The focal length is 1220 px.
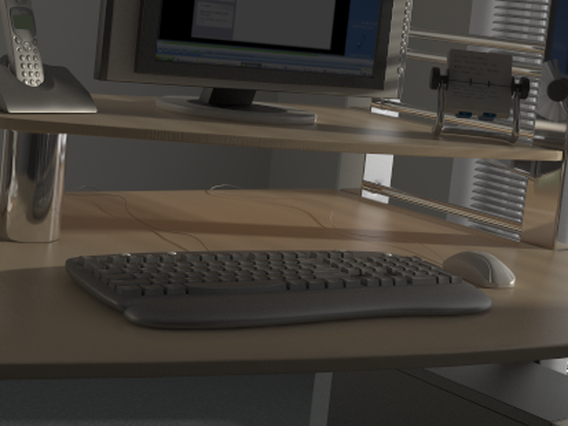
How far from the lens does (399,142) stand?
1.72m

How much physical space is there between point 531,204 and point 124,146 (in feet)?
6.09

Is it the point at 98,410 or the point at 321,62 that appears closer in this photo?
the point at 321,62

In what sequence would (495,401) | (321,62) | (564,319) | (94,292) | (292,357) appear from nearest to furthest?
(292,357)
(94,292)
(564,319)
(495,401)
(321,62)

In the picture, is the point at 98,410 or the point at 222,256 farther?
the point at 98,410

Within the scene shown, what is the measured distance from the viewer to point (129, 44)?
169 centimetres

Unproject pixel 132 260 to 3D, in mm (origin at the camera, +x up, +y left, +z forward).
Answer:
(-53, 169, 1408)

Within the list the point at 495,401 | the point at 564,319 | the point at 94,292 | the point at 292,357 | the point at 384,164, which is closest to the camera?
the point at 292,357

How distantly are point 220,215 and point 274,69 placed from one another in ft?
0.82

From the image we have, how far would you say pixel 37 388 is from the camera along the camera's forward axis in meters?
3.29

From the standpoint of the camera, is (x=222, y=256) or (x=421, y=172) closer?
(x=222, y=256)

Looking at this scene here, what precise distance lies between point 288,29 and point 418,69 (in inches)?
62.6

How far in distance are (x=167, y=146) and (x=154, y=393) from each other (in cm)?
75

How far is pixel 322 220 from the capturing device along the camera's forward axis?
6.37ft

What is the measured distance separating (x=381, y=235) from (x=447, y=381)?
25 centimetres

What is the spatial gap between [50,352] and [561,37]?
1053 mm

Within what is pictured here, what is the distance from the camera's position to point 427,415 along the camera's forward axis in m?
1.79

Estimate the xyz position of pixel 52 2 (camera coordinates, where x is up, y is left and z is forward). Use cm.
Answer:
(57, 62, 334)

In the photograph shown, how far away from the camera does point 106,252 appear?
1559 millimetres

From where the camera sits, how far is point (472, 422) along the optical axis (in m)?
1.71

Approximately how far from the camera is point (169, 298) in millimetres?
1289

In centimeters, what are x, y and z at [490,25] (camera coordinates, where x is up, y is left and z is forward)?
(51, -56, 323)

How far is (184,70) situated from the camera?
1726 millimetres
